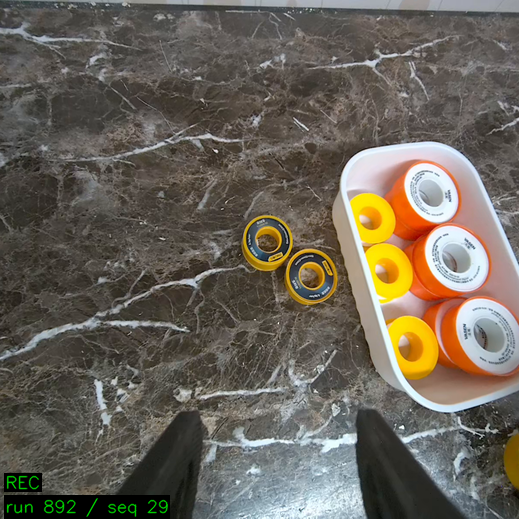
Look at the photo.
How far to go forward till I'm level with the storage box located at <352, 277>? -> 20.7 centimetres from the fingertips.
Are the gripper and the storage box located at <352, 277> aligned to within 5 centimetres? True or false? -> false
